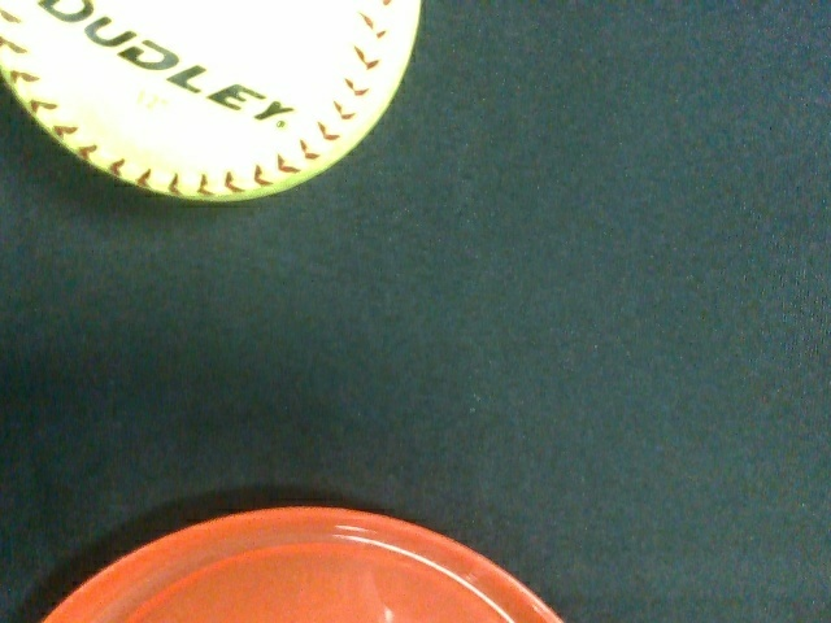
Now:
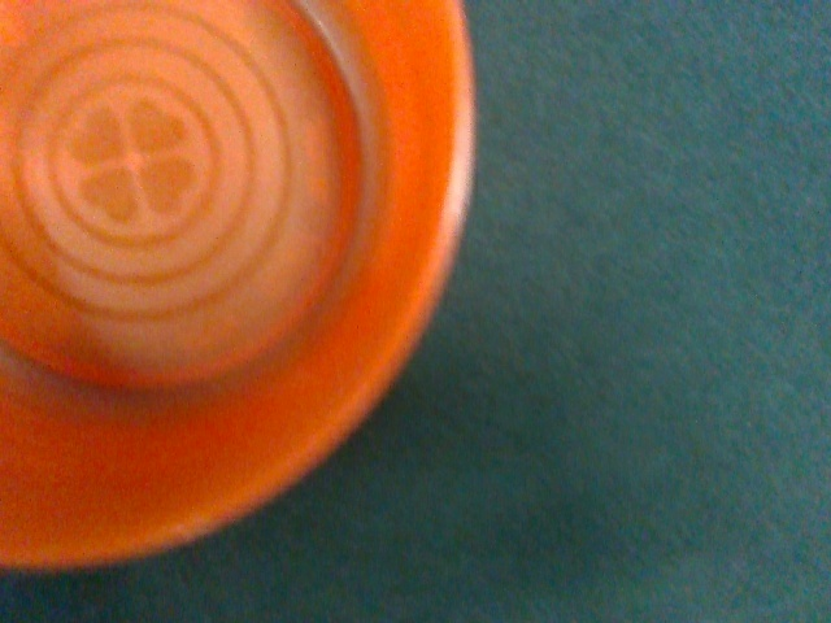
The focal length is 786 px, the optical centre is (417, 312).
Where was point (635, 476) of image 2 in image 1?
out of view
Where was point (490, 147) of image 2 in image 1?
out of view
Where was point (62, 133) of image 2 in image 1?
out of view
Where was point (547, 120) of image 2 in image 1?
out of view
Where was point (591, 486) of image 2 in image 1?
out of view
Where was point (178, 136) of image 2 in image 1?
out of view
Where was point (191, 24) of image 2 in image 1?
out of view
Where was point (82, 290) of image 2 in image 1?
out of view
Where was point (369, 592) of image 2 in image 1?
out of view
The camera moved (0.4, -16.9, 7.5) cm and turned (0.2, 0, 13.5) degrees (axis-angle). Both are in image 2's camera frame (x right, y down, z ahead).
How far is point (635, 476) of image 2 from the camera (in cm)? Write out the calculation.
In image 1: out of view, so can't triangulate
Depth ≈ 15.1 cm
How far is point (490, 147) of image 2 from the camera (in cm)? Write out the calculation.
In image 1: out of view, so can't triangulate
Depth ≈ 15.1 cm
